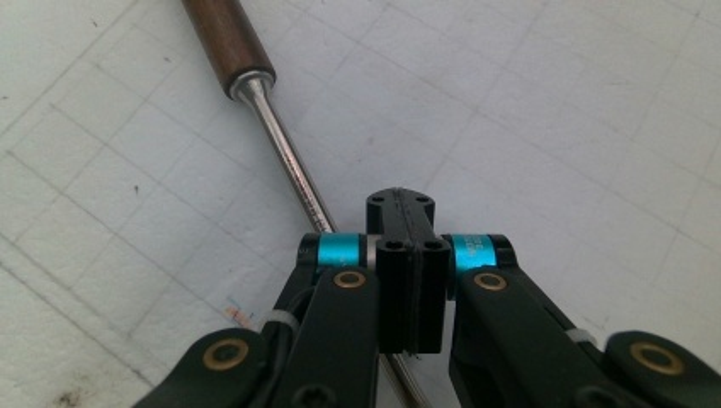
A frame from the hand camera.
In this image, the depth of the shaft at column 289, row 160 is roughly 4.3 inches.
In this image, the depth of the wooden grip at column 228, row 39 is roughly 4.5 inches.
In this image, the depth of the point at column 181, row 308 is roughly 4.2 inches.
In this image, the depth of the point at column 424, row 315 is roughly 3.0 inches.
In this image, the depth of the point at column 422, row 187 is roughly 4.6 inches.
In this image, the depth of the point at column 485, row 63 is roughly 5.0 inches.
